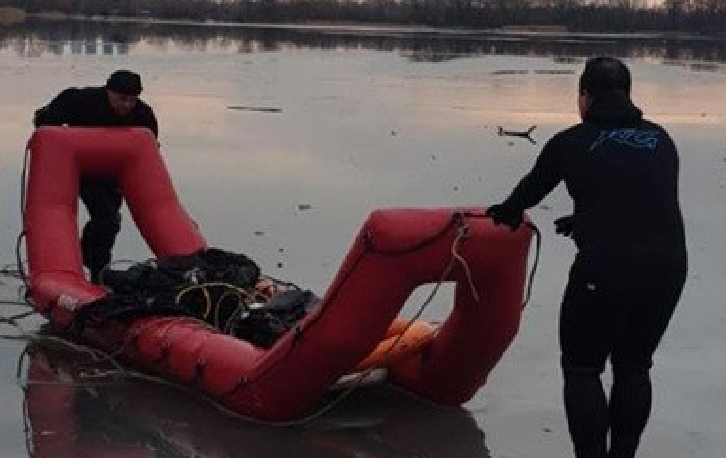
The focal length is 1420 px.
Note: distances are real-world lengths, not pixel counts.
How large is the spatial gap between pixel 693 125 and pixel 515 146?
5222 millimetres

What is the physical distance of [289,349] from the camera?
6170mm

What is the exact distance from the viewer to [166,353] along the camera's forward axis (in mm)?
6855

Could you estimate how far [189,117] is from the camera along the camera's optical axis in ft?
67.7

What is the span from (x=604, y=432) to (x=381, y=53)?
4525 cm

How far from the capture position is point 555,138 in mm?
5326

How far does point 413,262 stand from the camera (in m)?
5.85

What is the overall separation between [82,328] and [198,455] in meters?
1.84

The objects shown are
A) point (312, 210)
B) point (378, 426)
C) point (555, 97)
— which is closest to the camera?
point (378, 426)

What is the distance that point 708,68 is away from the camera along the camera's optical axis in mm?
45523

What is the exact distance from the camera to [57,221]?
334 inches

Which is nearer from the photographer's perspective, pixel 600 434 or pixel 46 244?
pixel 600 434

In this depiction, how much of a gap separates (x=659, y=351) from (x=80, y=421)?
318 centimetres

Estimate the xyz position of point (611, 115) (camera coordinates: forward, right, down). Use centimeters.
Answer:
(531, 94, -43)

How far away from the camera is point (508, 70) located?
130ft

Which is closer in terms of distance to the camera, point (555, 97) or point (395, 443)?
point (395, 443)

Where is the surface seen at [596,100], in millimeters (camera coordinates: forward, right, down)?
(5363, 888, -488)

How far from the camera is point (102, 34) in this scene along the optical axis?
211ft

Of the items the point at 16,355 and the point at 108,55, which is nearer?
the point at 16,355

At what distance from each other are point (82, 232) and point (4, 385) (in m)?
2.68

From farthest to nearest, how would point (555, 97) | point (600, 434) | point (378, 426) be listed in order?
point (555, 97) → point (378, 426) → point (600, 434)

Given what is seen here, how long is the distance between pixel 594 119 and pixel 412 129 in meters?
14.6

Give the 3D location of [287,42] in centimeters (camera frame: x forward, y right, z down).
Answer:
(6168, -325, -807)
